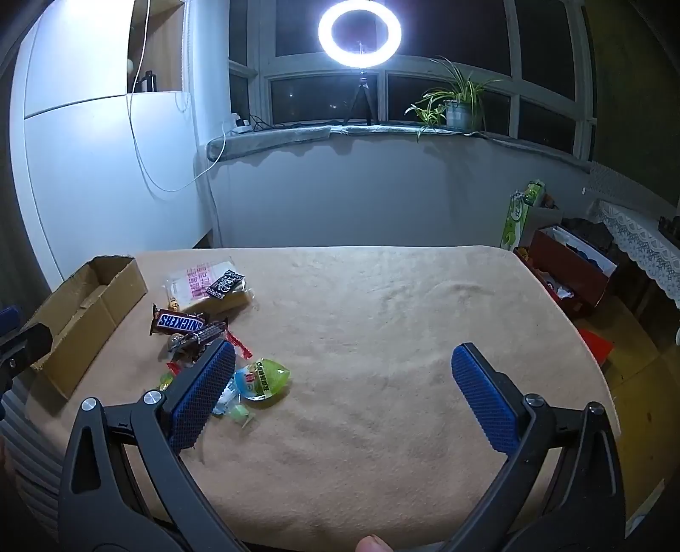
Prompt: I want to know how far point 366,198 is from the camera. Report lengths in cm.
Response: 82.8

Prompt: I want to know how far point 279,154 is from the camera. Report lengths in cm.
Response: 76.5

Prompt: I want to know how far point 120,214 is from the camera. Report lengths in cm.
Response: 44.3

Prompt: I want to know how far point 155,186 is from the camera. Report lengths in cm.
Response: 56.3

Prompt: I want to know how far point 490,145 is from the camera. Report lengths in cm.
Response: 70.6

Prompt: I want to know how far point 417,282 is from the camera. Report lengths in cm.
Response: 36.8

